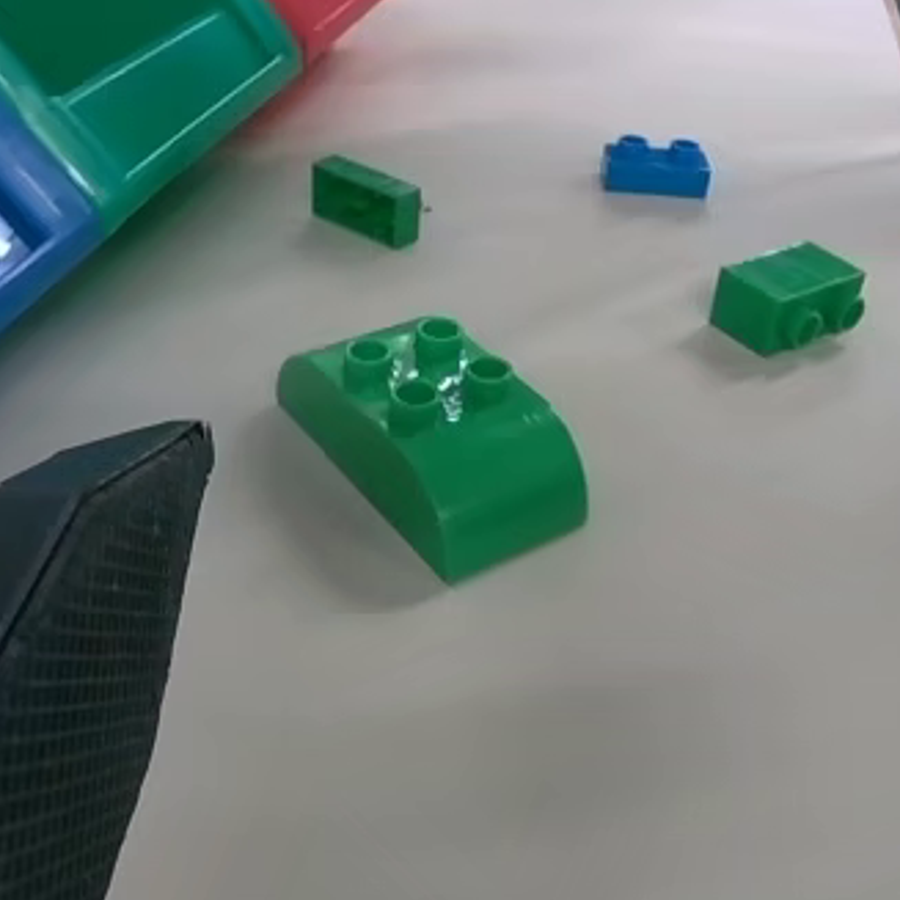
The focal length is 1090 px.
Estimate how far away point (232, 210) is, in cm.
30.2
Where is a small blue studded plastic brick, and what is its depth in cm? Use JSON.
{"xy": [650, 172], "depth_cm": 32.6}
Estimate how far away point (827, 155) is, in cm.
36.5
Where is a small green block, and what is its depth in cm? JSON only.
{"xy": [785, 298], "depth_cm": 25.0}
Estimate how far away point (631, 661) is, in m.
0.178
